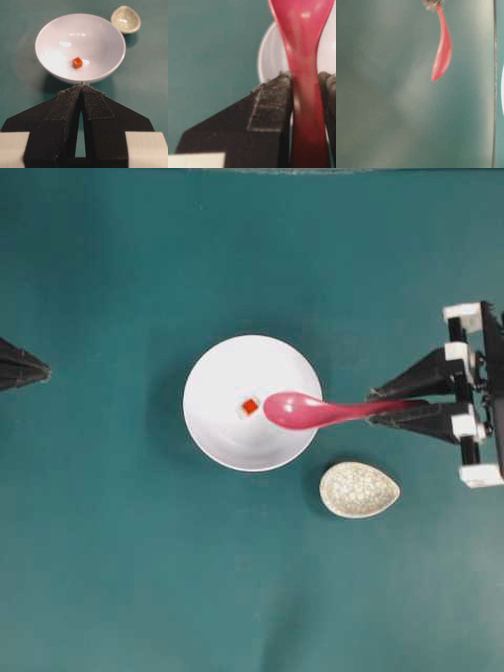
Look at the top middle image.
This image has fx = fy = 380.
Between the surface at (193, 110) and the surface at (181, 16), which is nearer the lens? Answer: The surface at (193, 110)
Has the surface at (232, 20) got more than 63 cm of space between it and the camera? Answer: No
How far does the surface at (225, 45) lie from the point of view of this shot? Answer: 42.7 cm
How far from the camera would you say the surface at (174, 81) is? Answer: 40.9 cm
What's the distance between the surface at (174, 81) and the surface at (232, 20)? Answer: 9.8 cm
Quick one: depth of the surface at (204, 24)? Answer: 44.6 cm
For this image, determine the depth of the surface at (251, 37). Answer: 42.8 cm
